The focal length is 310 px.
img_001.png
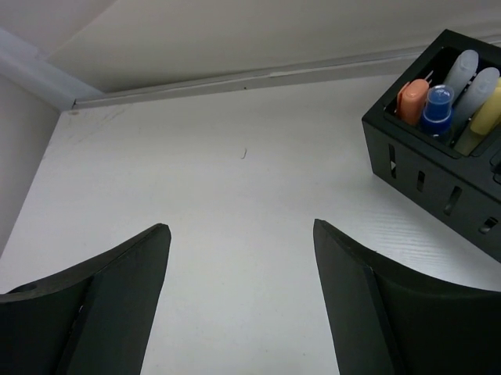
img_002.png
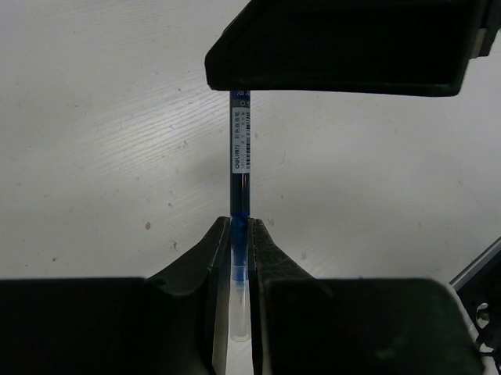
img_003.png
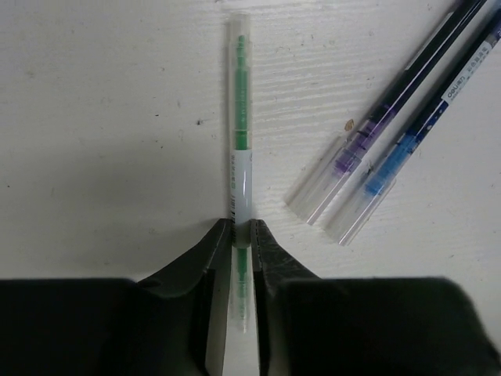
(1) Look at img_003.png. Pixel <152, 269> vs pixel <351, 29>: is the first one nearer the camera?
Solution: No
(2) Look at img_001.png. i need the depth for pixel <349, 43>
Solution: 445 millimeters
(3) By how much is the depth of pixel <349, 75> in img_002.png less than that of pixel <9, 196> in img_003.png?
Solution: 30 millimeters
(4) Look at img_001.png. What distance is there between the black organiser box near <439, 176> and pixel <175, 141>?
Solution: 418 millimeters
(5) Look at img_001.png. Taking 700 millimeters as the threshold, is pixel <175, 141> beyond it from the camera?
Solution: No
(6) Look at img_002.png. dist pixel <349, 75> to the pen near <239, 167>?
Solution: 62 millimeters
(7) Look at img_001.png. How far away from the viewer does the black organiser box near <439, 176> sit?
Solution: 242 millimeters
